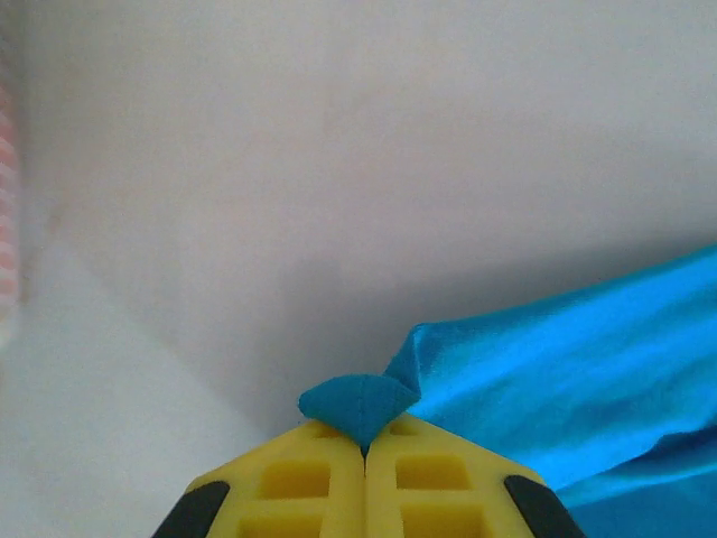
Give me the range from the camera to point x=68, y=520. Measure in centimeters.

approx. 19.9 centimeters

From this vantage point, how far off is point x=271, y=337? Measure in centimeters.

approx. 21.2 centimeters

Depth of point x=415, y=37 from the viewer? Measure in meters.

approx. 0.225 meters

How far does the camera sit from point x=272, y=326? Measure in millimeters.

approx. 212 millimeters

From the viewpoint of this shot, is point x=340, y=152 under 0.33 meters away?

yes

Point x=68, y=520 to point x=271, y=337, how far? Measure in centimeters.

approx. 12.2 centimeters

